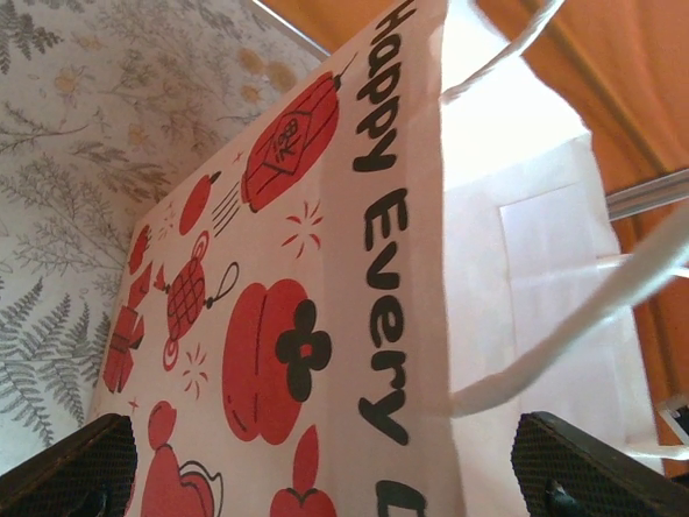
- For 'the gripper does not have the red lantern drawing at pixel (185,299) on its ___ side' to be accurate in the camera view, which word goes in the blank, right or left?
A: left
B: right
- B
- To push the red lantern drawing at pixel (185,299) off the nearer of the photo's left and right edges, which side of it do I poke, right or left?
A: right
B: left
- A
